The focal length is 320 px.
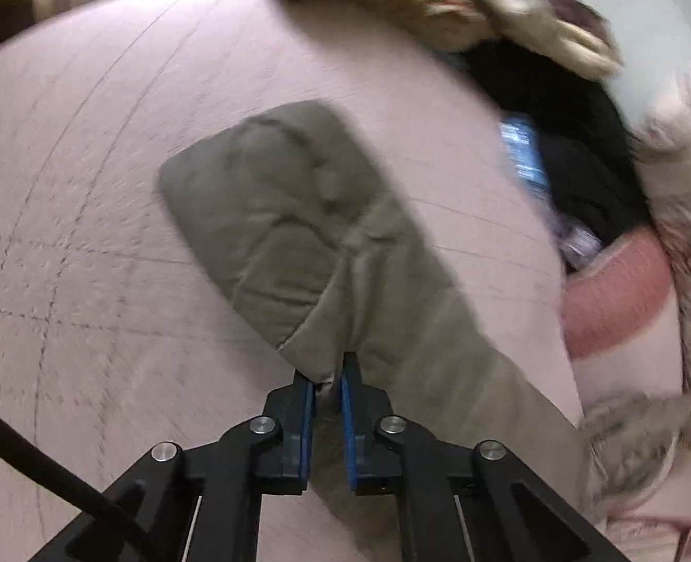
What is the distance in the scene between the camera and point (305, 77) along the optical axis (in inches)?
7.30

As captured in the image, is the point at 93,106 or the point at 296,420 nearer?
the point at 296,420

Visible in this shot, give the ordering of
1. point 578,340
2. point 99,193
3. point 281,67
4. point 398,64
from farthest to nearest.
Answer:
point 578,340
point 398,64
point 281,67
point 99,193

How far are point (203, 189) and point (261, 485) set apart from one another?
0.105 m

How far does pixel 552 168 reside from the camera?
30.9cm

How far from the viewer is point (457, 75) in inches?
11.47

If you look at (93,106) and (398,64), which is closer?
(93,106)

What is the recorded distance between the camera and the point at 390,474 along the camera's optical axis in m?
0.068

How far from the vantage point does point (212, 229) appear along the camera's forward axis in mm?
114

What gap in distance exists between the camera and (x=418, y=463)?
6.7 cm

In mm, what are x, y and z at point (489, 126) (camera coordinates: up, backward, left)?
(167, -296, -159)

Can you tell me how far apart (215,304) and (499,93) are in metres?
0.397

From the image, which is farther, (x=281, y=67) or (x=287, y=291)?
(x=281, y=67)

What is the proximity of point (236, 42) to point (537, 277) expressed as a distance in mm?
350

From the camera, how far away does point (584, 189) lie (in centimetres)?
32.2

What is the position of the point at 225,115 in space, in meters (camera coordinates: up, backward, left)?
(0.092, -0.152, 0.066)

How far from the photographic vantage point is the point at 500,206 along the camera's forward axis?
0.901 ft

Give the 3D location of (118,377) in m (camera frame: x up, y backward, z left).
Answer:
(-0.040, -0.102, 0.092)

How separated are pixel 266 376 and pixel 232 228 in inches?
2.66

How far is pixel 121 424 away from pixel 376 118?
0.238m

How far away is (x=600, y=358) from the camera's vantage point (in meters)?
0.348

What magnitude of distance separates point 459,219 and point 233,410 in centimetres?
20.4

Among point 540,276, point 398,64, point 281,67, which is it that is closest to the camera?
point 281,67
